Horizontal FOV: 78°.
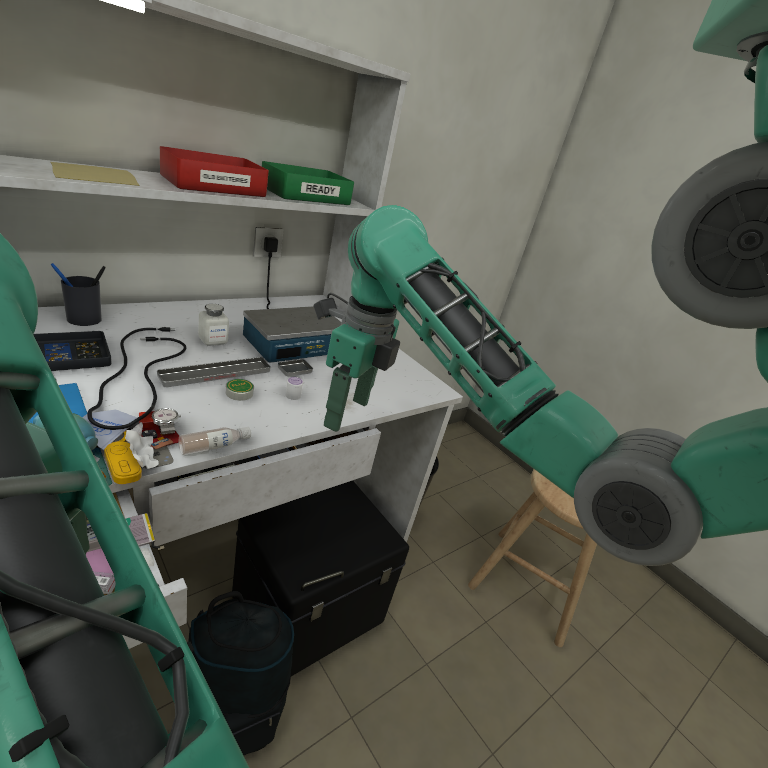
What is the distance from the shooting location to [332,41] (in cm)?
118.0

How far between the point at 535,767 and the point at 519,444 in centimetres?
116.6

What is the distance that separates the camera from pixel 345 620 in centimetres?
124.9

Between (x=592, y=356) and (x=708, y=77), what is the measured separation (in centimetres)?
97.8

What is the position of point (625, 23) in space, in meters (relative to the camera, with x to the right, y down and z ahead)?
(0.845, -1.262, 1.652)

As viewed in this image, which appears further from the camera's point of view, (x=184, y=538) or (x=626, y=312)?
(x=626, y=312)

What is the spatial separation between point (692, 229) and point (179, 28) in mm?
1126

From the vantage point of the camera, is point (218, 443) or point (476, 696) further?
point (476, 696)

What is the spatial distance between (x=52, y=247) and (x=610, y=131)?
183.3 centimetres

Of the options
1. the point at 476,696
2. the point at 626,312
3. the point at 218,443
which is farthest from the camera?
the point at 626,312

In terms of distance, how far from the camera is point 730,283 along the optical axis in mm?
311

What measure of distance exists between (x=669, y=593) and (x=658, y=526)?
1763mm

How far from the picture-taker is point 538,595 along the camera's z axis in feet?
5.373

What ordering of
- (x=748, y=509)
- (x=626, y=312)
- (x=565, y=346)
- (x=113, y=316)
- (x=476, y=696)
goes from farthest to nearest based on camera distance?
1. (x=565, y=346)
2. (x=626, y=312)
3. (x=476, y=696)
4. (x=113, y=316)
5. (x=748, y=509)

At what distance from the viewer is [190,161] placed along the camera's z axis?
3.178 ft

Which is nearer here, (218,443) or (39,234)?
(218,443)

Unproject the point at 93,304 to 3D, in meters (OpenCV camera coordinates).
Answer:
(-0.641, -0.175, 1.041)

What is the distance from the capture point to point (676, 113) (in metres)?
1.575

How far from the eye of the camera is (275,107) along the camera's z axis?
3.872ft

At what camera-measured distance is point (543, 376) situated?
18.84 inches

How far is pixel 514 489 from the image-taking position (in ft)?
6.943

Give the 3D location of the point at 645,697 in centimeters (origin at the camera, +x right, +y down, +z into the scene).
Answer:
(77.6, 93.0, 140.0)

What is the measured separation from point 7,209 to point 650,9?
1996mm
